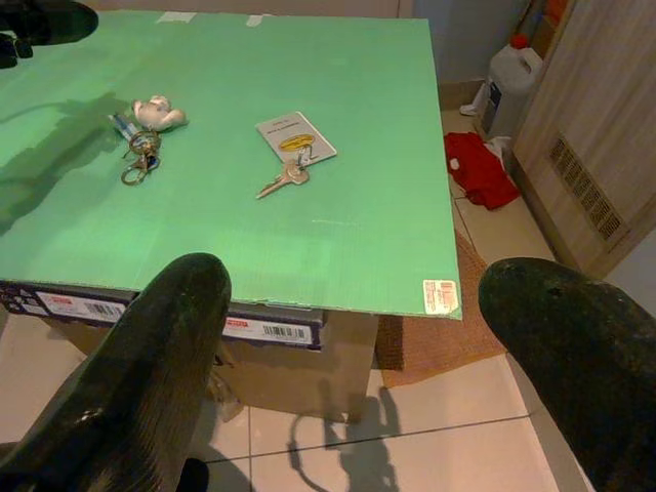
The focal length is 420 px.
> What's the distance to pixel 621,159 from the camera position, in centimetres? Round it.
Looks like 68 centimetres.
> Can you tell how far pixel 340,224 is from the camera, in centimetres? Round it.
About 33 centimetres from the camera.
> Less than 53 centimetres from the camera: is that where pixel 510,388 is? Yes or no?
No
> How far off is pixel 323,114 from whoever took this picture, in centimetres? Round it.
Its depth is about 42 centimetres.
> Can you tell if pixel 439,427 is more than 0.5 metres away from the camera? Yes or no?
Yes
